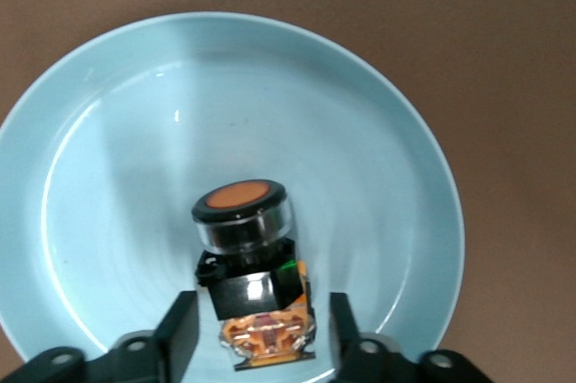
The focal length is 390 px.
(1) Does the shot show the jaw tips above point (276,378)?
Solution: yes
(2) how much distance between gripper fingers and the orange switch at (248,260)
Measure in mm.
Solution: 43 mm
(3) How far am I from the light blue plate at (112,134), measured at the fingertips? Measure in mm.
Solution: 99 mm
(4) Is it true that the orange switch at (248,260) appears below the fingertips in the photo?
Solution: no
